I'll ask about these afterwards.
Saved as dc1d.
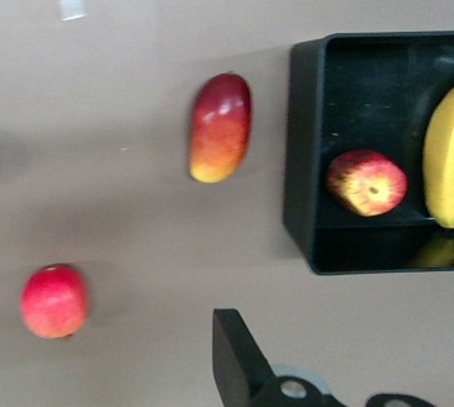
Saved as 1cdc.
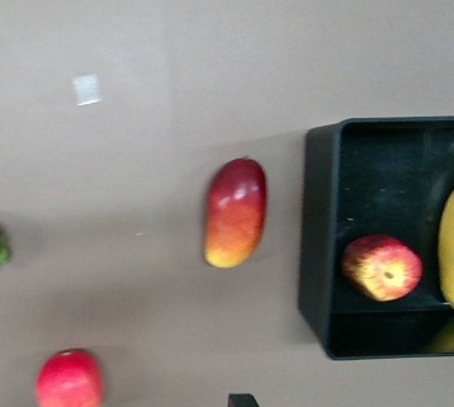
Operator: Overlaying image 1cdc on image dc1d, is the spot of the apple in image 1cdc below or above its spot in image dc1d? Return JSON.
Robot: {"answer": "below"}
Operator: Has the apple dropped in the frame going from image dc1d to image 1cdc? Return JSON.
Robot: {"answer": "yes"}
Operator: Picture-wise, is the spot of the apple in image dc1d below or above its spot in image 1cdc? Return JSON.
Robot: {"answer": "above"}
